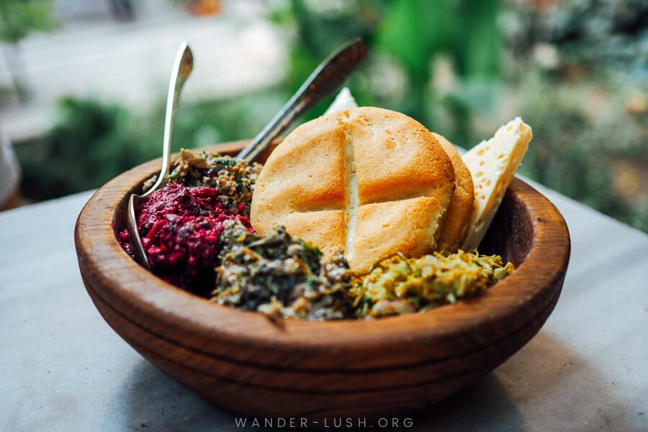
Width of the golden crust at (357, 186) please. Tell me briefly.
Probably around 0.113 m.
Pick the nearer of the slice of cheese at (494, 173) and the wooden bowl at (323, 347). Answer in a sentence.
The wooden bowl sits closer.
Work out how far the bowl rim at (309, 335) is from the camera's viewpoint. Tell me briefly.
0.383 m from the camera.
